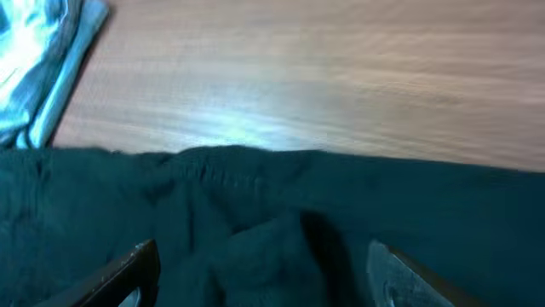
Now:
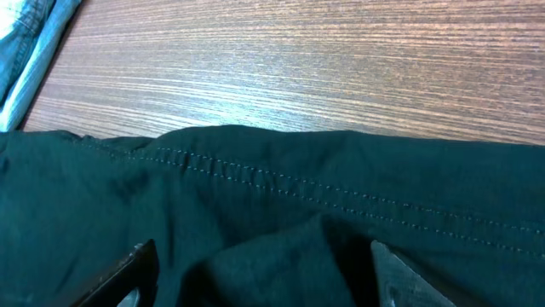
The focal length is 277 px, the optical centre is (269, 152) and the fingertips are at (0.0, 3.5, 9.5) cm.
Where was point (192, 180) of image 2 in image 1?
[208, 186]
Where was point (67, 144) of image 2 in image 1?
[102, 158]
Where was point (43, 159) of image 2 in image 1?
[81, 170]
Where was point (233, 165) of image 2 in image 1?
[238, 175]
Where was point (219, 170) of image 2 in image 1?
[227, 179]
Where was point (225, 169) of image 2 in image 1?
[232, 178]
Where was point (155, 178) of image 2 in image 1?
[179, 185]
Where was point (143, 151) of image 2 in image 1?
[169, 165]
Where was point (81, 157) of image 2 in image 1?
[115, 168]
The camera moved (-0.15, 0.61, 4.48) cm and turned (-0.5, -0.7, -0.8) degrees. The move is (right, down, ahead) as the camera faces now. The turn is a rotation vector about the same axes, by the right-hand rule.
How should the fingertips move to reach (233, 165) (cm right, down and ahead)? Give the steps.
Same point in image 1: (238, 175)
Lens distortion: small
With the camera's turn undone = (238, 175) rotated by (0.5, 0.7, 0.8) degrees = (241, 172)
Parallax in x = 241 - 233 = 8 px, too small to triangulate
Depth by eye ≈ 13.4 cm
Right of the camera = (x - centre x) · depth / focal length = (233 - 269) · 13.4 / 277 = -1.7 cm
Down from the camera = (y - centre y) · depth / focal length = (165 - 152) · 13.4 / 277 = 0.6 cm
Offset = (right, down, depth) - fingertips = (-1.7, 0.6, 13.4) - (0.0, 3.5, 9.5) = (-1.7, -2.9, 3.9) cm
Is that point where the fingertips would close? no
